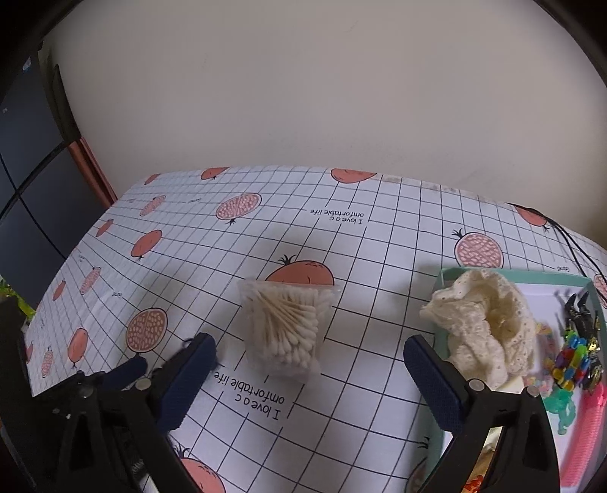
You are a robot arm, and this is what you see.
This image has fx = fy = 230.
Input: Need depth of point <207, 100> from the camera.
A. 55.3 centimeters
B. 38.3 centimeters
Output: B
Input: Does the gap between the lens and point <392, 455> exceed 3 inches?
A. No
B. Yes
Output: B
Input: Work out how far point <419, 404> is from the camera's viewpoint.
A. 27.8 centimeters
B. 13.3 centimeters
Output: B
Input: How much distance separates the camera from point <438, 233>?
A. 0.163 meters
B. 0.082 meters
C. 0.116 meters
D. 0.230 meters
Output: D
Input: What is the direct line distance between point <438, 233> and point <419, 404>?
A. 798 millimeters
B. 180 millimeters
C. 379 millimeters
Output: B
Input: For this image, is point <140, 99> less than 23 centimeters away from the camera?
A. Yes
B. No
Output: B
